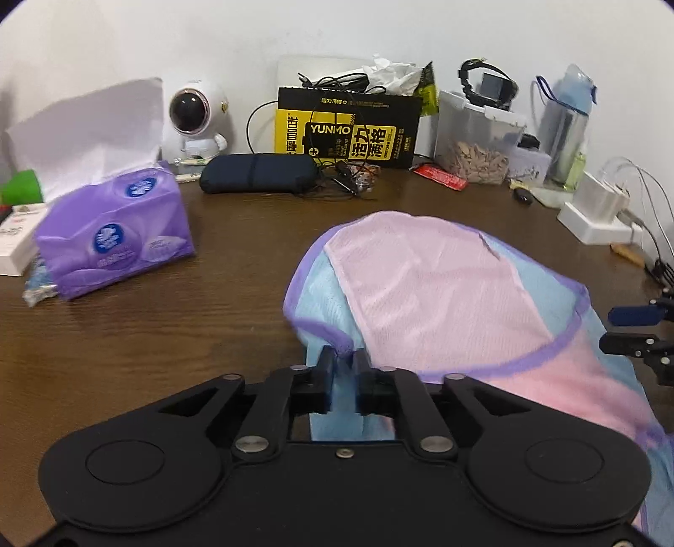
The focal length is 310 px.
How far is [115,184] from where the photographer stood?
20.0 centimetres

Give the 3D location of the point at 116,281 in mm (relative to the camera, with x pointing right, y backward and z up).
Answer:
(-201, -225, -5)

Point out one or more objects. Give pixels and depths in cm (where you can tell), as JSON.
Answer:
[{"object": "brown wooden table", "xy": [169, 337], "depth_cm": 19.5}, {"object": "yellow-black box", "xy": [350, 135], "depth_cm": 38.8}, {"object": "water bottle", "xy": [567, 126]}, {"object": "plastic container", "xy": [476, 143], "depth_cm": 40.0}, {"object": "dark pouch", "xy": [257, 173], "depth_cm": 34.5}, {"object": "purple tissue pack", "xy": [114, 236], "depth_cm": 19.9}]

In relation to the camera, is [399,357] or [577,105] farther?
[577,105]

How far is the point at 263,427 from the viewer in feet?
0.215

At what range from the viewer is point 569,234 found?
368 millimetres

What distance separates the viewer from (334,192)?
36.8 cm

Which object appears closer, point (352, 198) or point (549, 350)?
point (549, 350)

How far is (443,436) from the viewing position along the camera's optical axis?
0.062 m

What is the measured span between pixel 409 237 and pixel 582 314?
0.191 metres

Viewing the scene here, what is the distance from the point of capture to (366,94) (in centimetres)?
34.7

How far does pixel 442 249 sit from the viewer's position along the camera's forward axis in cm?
28.8

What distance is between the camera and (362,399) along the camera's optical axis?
4.02 inches

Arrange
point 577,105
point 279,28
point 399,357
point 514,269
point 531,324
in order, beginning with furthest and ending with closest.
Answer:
point 577,105 → point 279,28 → point 514,269 → point 531,324 → point 399,357

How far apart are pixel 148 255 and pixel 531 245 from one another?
0.404 meters

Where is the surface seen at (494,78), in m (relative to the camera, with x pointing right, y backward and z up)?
(0.222, -0.359, 0.294)

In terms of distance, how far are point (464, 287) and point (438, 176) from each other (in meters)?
0.240

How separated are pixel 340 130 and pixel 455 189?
6.99 inches
